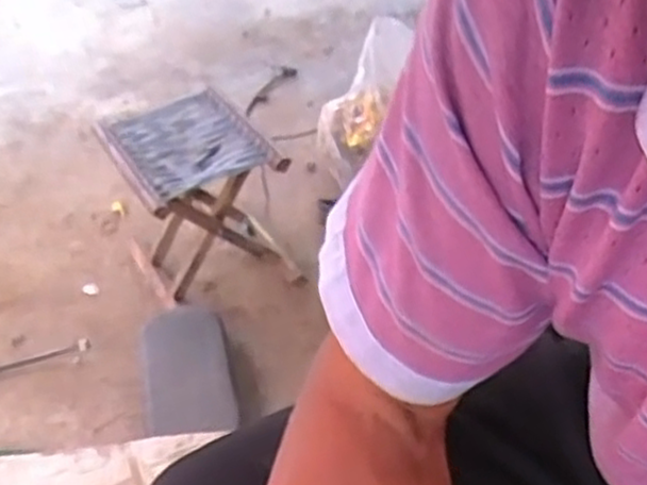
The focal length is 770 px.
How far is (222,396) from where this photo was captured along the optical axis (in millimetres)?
1227

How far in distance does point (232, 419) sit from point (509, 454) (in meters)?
0.83

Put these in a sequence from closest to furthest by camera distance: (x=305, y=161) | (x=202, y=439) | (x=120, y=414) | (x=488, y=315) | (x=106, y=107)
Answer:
(x=488, y=315), (x=202, y=439), (x=120, y=414), (x=305, y=161), (x=106, y=107)

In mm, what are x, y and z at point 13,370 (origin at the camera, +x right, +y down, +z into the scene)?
(-542, 225, 1390)

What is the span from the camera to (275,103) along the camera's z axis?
2.06 m

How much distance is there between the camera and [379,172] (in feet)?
1.10

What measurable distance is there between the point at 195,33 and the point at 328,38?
1.320 ft

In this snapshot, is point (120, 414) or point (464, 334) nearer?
point (464, 334)

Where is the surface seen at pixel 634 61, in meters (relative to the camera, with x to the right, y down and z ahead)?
(0.090, -0.053, 0.217)

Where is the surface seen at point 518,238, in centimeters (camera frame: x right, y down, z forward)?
(7.2, -0.1, 28.2)

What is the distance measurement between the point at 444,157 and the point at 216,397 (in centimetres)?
100.2

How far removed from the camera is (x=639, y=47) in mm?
216

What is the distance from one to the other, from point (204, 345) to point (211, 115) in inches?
17.11

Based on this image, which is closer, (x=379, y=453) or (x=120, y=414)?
(x=379, y=453)

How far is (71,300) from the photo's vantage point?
1.48 meters

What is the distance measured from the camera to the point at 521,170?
25.6 centimetres

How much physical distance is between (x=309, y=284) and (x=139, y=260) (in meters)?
0.35

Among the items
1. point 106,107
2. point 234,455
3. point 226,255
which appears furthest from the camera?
point 106,107

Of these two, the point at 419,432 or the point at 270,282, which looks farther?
the point at 270,282

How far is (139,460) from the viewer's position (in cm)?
100.3

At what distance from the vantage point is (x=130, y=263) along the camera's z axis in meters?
1.55

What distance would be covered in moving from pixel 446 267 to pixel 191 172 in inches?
41.27

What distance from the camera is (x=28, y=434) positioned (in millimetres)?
1283
